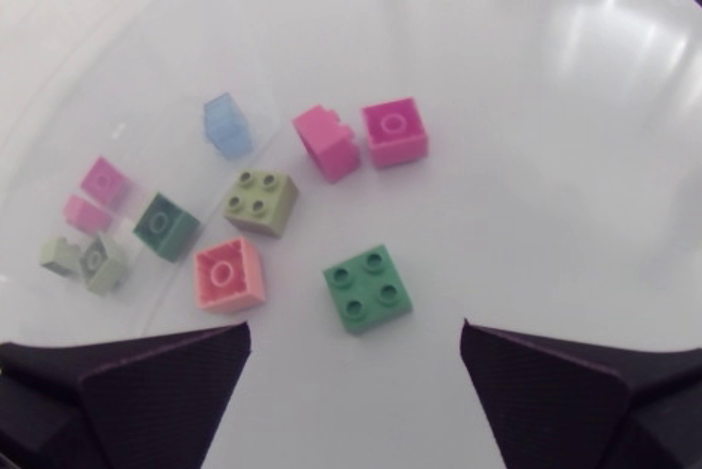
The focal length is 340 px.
(1) Verify: width of the green square plastic duplo brick > 0.61 in? (yes/no)
Solution: yes
(2) What distance separates the white tabletop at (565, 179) from the camera? Tell me briefly.
Solution: I'd say 6.6 in.
